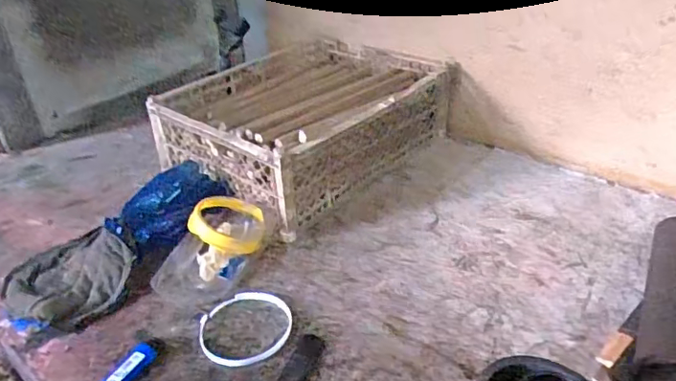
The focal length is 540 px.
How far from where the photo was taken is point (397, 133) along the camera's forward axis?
33.40 inches

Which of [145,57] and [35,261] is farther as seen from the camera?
[145,57]

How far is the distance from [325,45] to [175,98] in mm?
326

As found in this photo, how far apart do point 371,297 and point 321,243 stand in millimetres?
129

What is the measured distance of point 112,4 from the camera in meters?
1.055

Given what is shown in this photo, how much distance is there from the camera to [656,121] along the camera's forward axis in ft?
2.488

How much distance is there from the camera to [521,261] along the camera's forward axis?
0.691 metres

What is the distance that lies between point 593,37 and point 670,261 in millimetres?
338

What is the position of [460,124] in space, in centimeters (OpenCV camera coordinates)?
(21.8, -11.7, 96.2)

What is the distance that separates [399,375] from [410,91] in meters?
0.474

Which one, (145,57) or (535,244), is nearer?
(535,244)

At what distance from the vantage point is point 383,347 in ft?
1.881

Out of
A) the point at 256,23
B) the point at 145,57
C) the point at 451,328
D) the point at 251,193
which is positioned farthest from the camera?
the point at 256,23

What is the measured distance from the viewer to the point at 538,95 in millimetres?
855

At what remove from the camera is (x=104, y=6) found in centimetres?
104.2

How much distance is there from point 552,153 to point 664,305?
0.371m

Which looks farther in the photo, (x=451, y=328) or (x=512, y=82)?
(x=512, y=82)

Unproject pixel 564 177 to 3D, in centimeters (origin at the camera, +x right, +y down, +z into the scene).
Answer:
(34.9, -2.0, 83.1)

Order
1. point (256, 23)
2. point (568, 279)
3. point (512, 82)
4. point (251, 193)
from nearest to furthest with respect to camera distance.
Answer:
point (568, 279) < point (251, 193) < point (512, 82) < point (256, 23)

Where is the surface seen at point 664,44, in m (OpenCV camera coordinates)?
(0.431, -0.193, 0.712)

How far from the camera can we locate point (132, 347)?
0.584 meters

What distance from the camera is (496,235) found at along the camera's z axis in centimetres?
73.8

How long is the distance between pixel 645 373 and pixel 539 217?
294 millimetres
